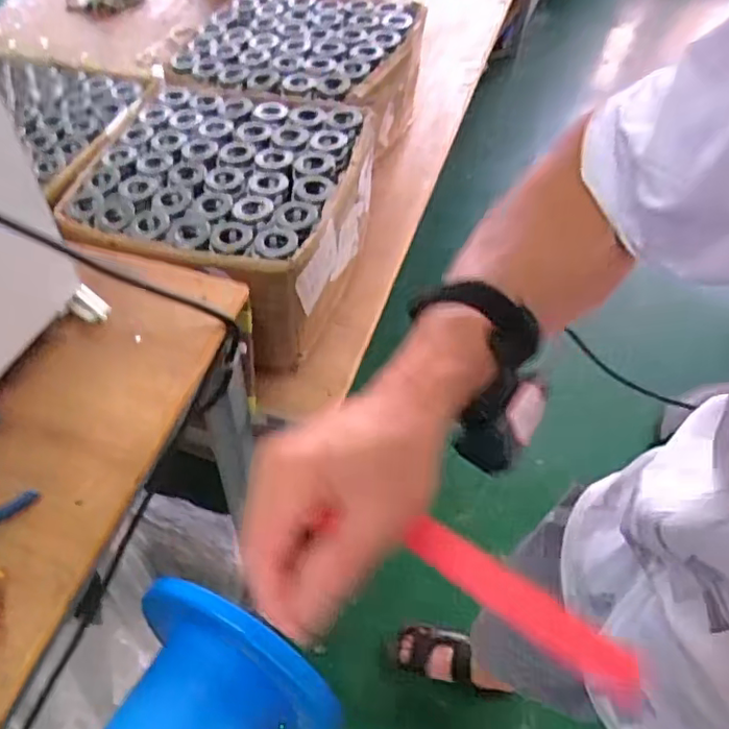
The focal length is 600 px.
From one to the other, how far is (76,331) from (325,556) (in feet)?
1.25

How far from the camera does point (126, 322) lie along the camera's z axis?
0.53m

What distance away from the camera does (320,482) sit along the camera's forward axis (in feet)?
0.84

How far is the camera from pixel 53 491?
41.7 centimetres

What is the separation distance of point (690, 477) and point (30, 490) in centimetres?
45.9

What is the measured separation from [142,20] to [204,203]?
1.17m

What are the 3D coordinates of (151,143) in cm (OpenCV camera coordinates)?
(-28.0, -28.2, 76.3)

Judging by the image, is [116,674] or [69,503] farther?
[116,674]

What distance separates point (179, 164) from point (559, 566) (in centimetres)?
61.9

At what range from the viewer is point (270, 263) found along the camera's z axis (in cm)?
62.3

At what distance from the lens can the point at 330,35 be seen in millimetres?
994

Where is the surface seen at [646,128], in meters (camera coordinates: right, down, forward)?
(0.136, -0.117, 0.356)

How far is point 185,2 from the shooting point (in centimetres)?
160.2

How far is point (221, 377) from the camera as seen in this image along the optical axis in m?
0.59

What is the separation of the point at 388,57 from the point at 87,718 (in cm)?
120.3

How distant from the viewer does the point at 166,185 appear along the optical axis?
28.07 inches

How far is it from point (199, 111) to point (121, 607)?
0.87 m

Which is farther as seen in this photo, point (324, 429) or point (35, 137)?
point (35, 137)

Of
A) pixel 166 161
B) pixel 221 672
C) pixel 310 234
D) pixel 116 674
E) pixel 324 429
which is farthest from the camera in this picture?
pixel 116 674

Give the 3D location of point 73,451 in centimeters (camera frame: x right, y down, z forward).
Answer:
(-23.6, 7.0, 44.4)

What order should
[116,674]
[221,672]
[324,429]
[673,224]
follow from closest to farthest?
[324,429] → [673,224] → [221,672] → [116,674]

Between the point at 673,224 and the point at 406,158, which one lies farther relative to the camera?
the point at 406,158

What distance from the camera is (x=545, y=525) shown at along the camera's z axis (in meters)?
0.62
